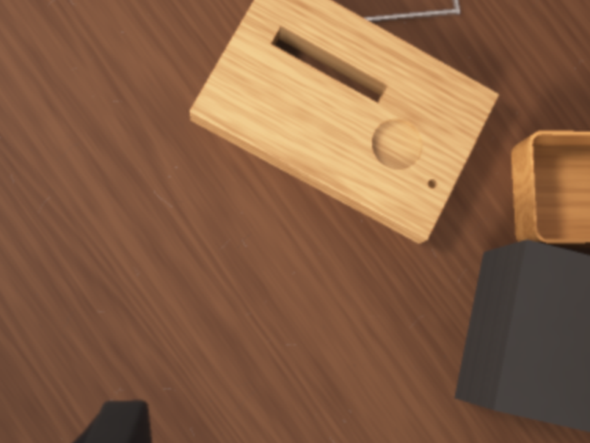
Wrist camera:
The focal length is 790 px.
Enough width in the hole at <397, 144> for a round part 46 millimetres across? No
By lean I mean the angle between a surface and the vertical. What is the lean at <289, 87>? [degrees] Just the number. 90
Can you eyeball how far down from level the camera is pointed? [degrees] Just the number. 81
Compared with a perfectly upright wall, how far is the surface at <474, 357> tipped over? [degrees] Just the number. 0
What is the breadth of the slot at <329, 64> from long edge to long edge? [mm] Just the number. 12
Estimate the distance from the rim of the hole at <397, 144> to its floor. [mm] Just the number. 5
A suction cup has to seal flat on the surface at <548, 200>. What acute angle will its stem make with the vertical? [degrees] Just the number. 0
